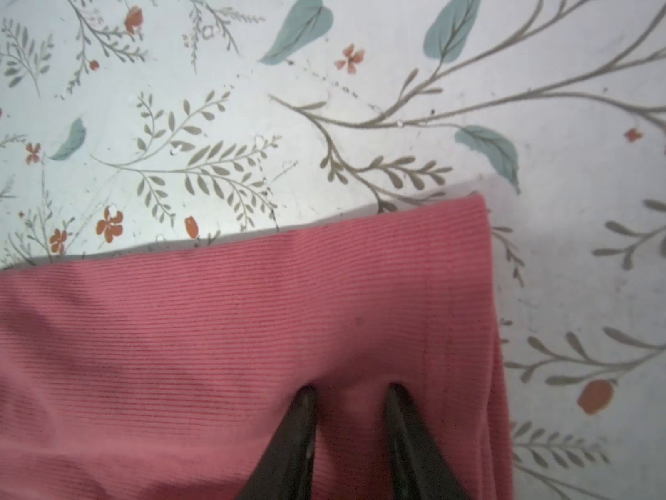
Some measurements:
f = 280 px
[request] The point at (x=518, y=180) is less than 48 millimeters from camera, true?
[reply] No.
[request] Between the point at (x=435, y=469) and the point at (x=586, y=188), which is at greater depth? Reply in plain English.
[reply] The point at (x=586, y=188) is further away.
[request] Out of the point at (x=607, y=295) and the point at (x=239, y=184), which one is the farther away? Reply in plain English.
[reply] Probably the point at (x=239, y=184).
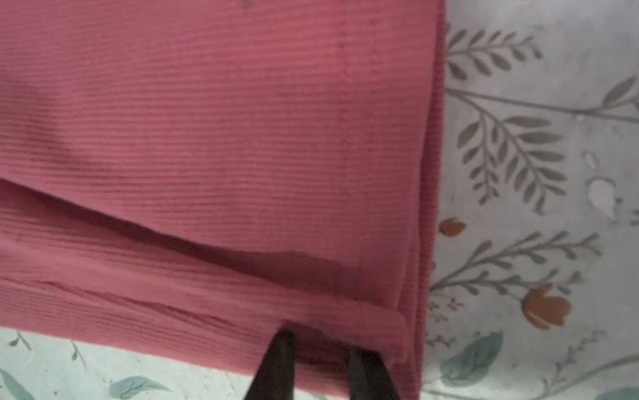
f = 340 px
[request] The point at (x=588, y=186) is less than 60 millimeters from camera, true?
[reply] No.
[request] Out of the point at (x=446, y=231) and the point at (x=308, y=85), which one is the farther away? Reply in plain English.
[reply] Probably the point at (x=446, y=231).
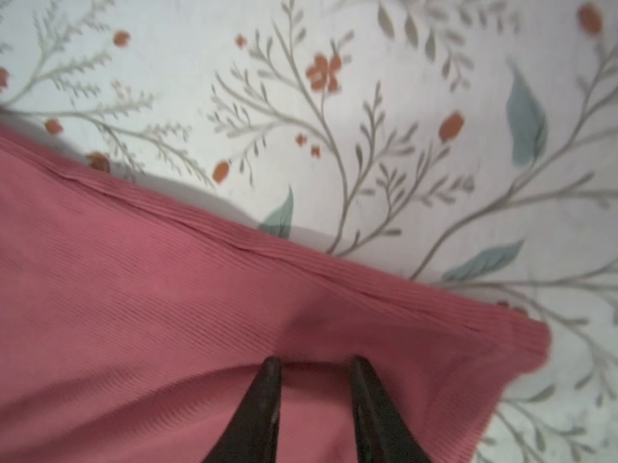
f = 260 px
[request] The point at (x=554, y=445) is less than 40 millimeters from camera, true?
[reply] No.
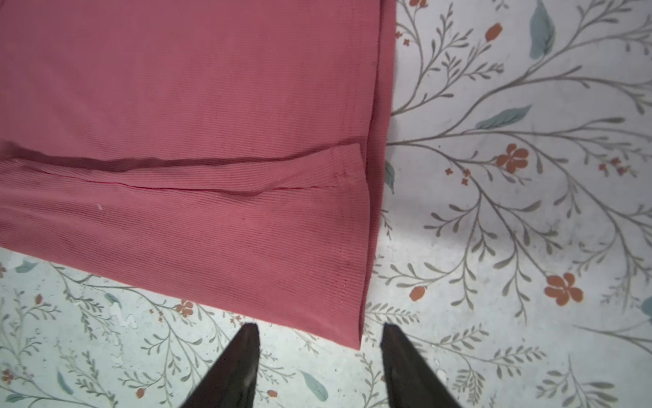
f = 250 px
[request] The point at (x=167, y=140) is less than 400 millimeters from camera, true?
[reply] Yes.
